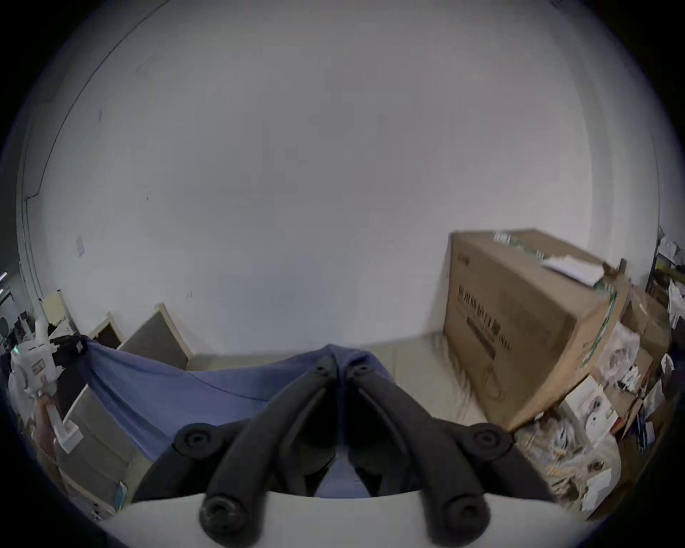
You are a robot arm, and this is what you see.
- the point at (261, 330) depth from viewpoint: 37 in.
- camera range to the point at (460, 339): 29 in.
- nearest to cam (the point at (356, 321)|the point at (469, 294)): The point at (469, 294).
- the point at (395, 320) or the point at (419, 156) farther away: The point at (395, 320).
